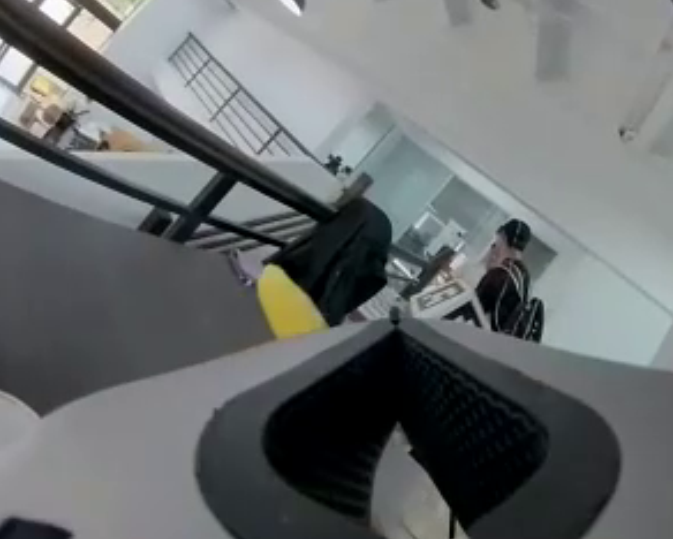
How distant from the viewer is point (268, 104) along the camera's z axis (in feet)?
15.238

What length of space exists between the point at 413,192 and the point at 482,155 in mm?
1772

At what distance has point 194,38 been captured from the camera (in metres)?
5.264

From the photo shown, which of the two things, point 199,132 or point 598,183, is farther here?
point 598,183

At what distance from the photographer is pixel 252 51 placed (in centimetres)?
480.5

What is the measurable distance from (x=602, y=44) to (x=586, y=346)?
8.714 ft

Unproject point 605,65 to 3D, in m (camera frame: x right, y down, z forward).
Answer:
(2.285, -1.584, 2.047)

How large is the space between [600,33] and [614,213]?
1.659m

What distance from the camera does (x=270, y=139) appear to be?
448.5cm

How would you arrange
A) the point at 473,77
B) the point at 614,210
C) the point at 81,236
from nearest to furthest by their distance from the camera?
the point at 81,236 → the point at 614,210 → the point at 473,77

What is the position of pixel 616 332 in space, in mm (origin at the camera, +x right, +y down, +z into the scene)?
(2387, 736, 2618)

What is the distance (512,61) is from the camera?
117.58 inches

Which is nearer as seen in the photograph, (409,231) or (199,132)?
(199,132)

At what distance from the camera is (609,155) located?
102.39 inches

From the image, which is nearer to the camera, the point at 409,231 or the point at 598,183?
the point at 598,183

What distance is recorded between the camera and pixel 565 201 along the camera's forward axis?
285.2cm

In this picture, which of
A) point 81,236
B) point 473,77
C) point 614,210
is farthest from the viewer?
point 473,77

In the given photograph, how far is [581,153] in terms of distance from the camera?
2.748 metres

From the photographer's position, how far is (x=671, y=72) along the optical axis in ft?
4.595

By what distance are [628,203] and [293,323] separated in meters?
3.521

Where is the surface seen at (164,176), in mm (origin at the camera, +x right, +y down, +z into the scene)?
(-1146, -551, 2189)

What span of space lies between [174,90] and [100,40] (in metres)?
1.652

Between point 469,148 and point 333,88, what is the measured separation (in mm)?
2142
